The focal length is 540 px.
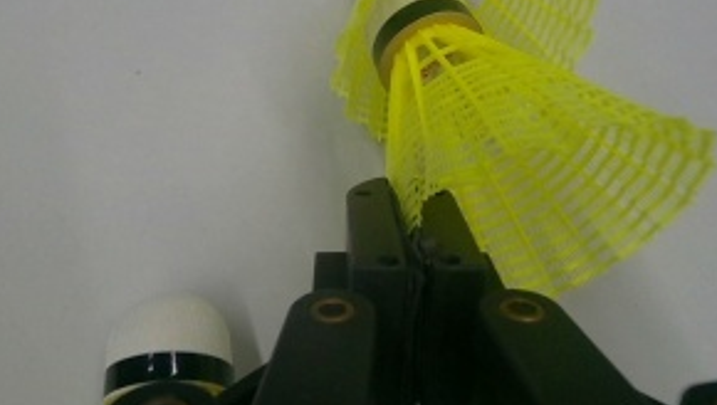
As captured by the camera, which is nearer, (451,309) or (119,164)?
(451,309)

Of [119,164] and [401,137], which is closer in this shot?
[401,137]

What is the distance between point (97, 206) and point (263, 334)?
0.184 ft

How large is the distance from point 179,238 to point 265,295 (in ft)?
0.09

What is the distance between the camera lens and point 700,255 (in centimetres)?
15.7

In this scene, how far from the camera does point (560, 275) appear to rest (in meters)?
0.14

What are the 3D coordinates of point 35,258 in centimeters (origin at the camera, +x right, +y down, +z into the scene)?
(-8.2, 1.4, 13.6)

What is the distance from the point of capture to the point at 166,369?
10.3 cm

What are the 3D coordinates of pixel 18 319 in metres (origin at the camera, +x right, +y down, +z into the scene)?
(-0.083, 0.029, 0.130)

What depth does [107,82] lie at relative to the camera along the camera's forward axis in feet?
0.50

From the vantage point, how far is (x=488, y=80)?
10.5 centimetres

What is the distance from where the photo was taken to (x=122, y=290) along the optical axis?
13.6cm

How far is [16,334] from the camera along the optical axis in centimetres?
12.9

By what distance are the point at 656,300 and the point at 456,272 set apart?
0.337 ft

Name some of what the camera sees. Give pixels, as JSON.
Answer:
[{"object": "yellow shuttlecock", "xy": [520, 151]}]

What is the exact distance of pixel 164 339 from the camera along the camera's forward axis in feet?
0.36

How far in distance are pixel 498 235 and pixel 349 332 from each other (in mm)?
78

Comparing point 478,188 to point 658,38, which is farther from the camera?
point 658,38
